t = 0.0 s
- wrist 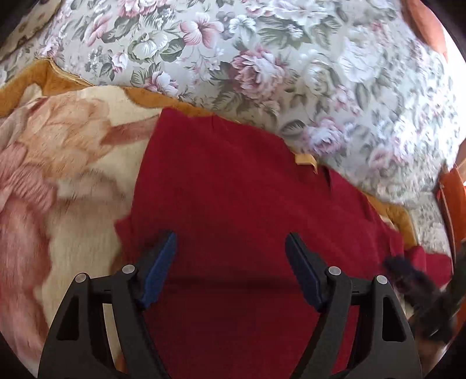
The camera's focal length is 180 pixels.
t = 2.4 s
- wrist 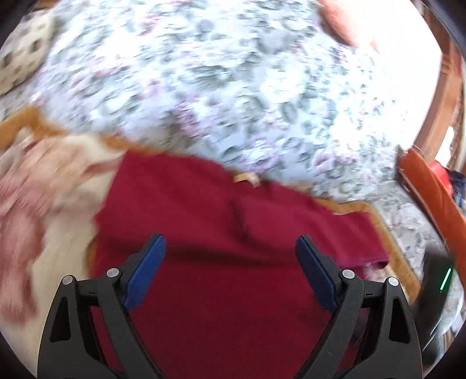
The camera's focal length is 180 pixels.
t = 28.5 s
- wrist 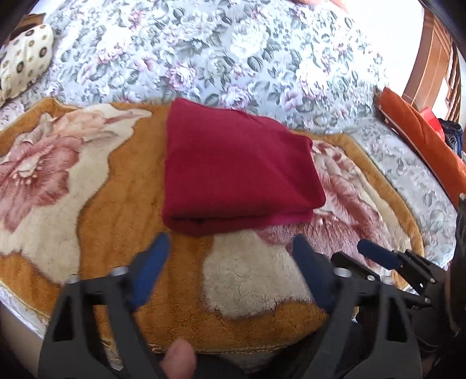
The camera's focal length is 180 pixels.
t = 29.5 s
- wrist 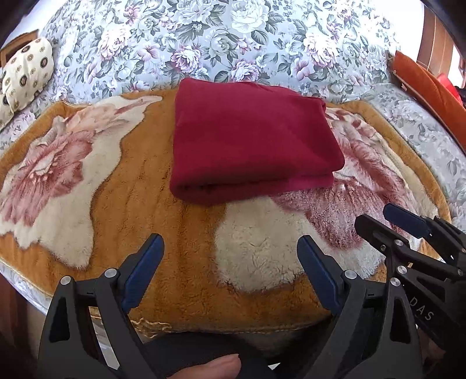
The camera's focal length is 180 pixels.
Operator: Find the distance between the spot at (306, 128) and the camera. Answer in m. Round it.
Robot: Roughly 0.17 m
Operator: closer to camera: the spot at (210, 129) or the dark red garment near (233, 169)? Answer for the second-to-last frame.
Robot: The dark red garment near (233, 169)
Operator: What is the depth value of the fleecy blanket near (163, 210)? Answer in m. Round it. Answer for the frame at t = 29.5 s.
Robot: Roughly 0.16 m
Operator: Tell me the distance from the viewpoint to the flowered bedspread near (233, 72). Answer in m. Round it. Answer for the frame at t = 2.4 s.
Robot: Roughly 0.30 m
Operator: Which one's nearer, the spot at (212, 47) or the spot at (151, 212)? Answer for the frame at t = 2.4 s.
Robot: The spot at (151, 212)
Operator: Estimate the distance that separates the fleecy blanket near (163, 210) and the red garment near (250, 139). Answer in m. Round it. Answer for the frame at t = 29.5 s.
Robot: Roughly 0.10 m
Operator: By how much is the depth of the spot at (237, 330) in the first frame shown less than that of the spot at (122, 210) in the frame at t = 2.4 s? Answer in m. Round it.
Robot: 0.07 m
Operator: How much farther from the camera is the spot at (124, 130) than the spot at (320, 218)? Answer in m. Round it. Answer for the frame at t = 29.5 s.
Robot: Roughly 0.08 m
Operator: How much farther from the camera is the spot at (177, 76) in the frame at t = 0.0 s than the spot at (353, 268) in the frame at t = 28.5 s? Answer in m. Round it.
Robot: 0.10 m
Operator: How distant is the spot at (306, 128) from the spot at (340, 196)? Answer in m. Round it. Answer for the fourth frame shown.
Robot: Roughly 0.09 m
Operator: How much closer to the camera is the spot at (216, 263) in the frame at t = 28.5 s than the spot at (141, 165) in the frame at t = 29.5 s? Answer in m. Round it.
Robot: 0.05 m
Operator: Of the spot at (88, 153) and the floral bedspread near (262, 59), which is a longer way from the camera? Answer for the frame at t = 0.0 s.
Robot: The floral bedspread near (262, 59)
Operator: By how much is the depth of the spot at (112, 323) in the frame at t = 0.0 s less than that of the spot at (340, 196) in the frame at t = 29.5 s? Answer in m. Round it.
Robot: 0.11 m
